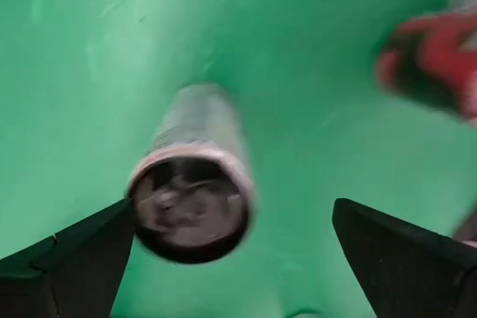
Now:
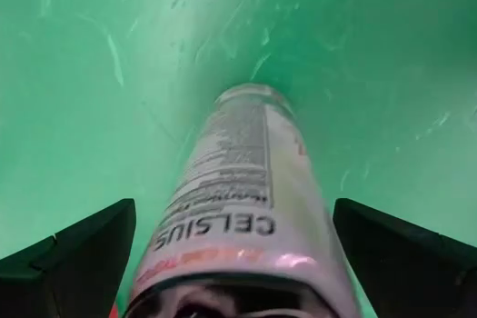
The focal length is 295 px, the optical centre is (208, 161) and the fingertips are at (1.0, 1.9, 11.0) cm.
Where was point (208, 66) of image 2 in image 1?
[167, 70]
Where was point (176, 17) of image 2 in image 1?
[143, 30]
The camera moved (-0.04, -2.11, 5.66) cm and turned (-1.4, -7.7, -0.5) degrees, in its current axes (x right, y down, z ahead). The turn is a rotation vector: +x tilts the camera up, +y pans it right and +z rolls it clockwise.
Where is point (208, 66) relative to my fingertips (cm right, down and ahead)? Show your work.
In image 1: (167, 70)
Lens distortion: small
Without the rotation = (167, 70) rotated by (1.4, 7.7, 0.5) degrees = (208, 63)
Shift in y = 63 - 66 = -3 px, too small to triangulate
Estimated depth: about 19.6 cm
Right of the camera = (x - centre x) * depth / focal length = (208 - 208) * 19.6 / 295 = 0.0 cm
Down from the camera = (y - centre y) * depth / focal length = (66 - 161) * 19.6 / 295 = -6.3 cm
Offset = (right, down, depth) - fingertips = (0.0, -6.3, 19.6) - (1.0, 1.9, 11.0) = (-1.0, -8.2, 8.6) cm
Is that point where the fingertips would close? no
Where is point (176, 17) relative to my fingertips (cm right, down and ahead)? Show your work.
In image 1: (143, 30)
Lens distortion: small
Without the rotation = (143, 30) rotated by (1.4, 7.7, 0.5) degrees = (184, 24)
Shift in x = 184 - 176 = 8 px, too small to triangulate
Estimated depth: about 18.4 cm
Right of the camera = (x - centre x) * depth / focal length = (176 - 208) * 18.4 / 295 = -2.0 cm
Down from the camera = (y - centre y) * depth / focal length = (17 - 161) * 18.4 / 295 = -9.0 cm
Offset = (right, down, depth) - fingertips = (-2.0, -9.0, 18.4) - (1.0, 1.9, 11.0) = (-3.0, -10.9, 7.4) cm
Is that point where the fingertips would close? no
